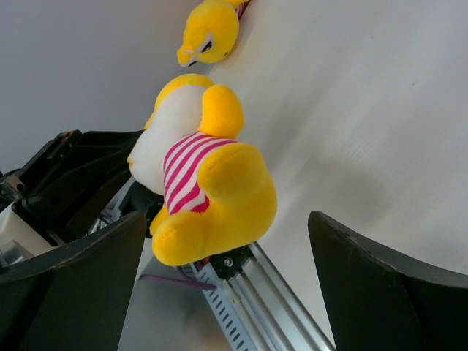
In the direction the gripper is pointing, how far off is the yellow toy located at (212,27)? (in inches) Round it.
about 16 inches

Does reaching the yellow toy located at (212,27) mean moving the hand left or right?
left

